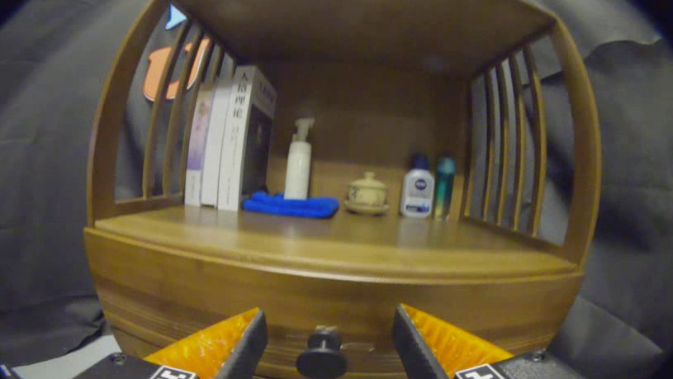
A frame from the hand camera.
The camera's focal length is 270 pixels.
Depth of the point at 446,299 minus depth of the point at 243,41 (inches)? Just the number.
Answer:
-10.2
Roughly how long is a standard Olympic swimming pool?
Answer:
50 metres
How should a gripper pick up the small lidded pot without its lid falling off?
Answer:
Grip the body and keep it upright
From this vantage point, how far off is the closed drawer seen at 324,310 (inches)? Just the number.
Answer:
7.5
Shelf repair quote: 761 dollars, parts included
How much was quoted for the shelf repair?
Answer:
761 dollars
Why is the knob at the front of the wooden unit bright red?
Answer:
The knob isn't red; it's black.
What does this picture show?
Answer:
A wooden shelf unit holds books, a folded blue cloth, a small lidded pot and some bottles, with a gripper's orange fingers in front of it.
